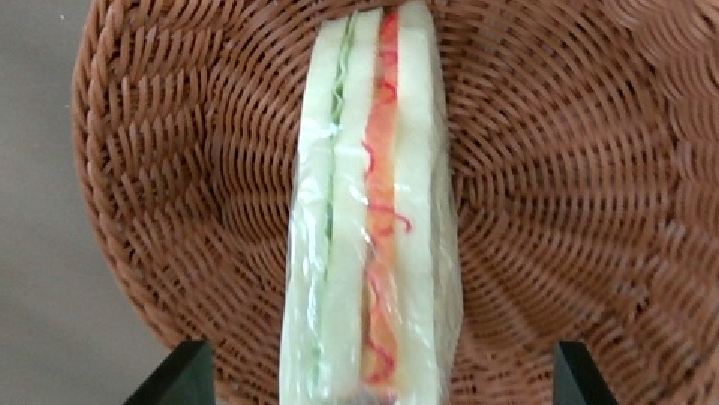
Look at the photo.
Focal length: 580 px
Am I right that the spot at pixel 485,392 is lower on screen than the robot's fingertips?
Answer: Yes.
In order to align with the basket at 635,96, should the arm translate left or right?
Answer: I'd say right.
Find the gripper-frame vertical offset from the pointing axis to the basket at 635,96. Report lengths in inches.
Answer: The up/down move of the end effector in its own frame that lines it up with the basket at 635,96 is 2.6 inches up.
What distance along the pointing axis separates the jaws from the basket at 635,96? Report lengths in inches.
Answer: Approx. 3.4 inches.
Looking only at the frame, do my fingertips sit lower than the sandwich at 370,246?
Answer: Yes.
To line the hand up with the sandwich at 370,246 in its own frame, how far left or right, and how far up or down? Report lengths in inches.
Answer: Move the gripper 0.3 inches left and 0.9 inches up.
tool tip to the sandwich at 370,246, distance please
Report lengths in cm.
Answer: It measures 3.3 centimeters.
